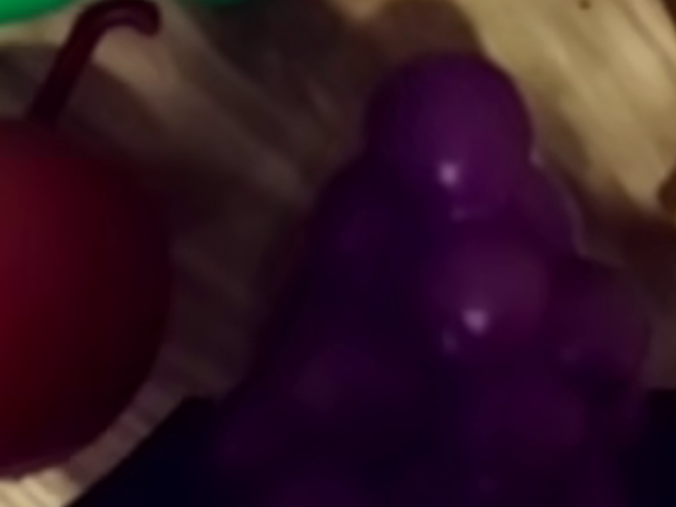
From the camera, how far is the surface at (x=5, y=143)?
About 11.1 cm from the camera.
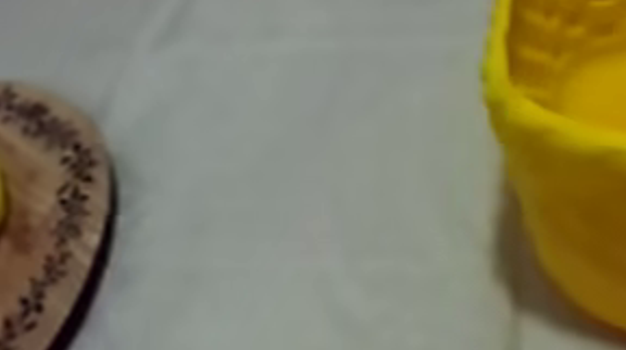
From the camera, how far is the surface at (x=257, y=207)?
About 40.2 cm from the camera.
